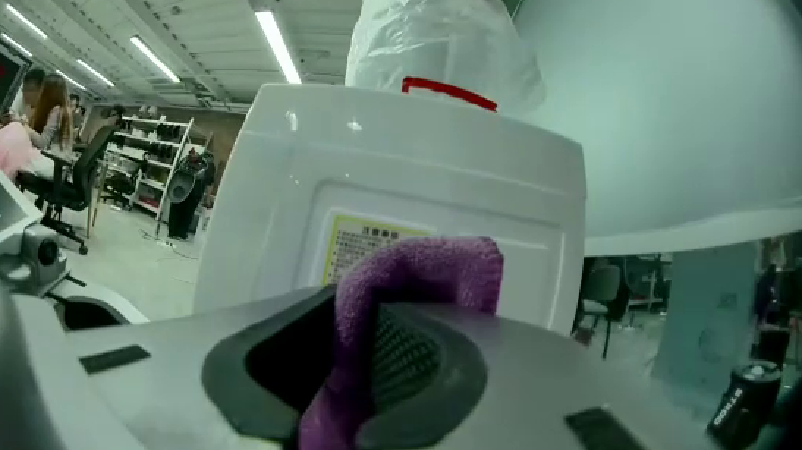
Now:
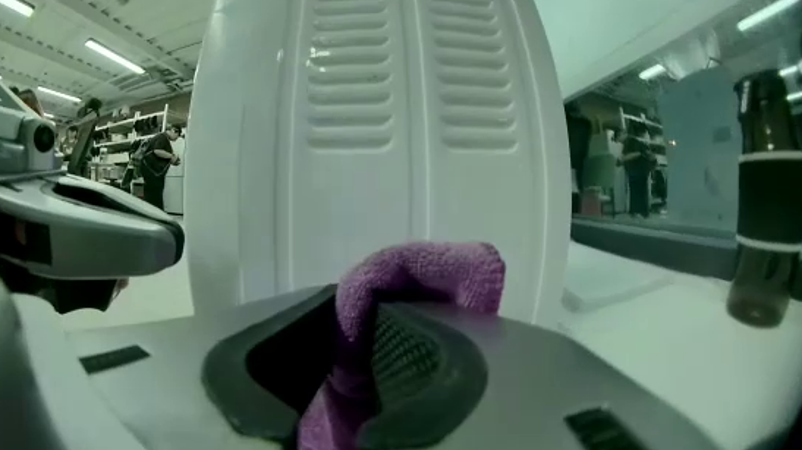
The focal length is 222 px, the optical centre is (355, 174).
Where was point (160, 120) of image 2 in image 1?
[182, 131]
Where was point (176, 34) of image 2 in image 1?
[217, 56]
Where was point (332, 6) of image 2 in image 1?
hidden
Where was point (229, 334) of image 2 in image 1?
on the gripper
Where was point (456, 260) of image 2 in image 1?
on the gripper
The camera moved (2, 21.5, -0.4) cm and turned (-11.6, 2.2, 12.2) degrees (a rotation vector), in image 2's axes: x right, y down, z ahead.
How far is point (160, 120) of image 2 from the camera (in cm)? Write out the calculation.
In image 1: (182, 131)
Lens distortion: too large to triangulate
Depth: about 314.9 cm
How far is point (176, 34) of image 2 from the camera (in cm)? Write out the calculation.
In image 1: (217, 56)
Lens distortion: too large to triangulate
Depth: about 247.3 cm
